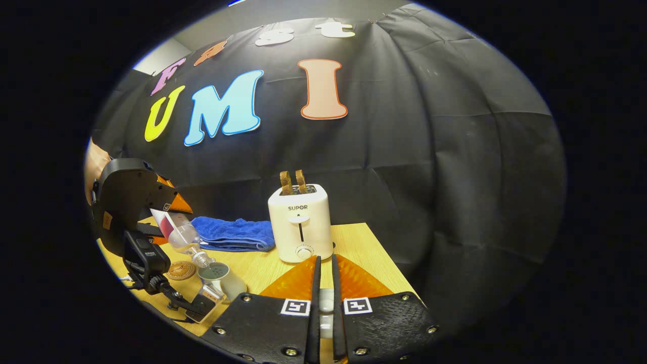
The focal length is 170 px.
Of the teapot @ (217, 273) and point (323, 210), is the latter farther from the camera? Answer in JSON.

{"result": true}

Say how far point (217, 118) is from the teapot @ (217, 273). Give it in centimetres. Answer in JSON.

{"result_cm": 56.6}

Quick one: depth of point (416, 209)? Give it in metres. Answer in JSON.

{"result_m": 0.463}

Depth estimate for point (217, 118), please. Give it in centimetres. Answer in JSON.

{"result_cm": 45.2}

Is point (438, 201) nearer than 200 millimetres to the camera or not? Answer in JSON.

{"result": false}

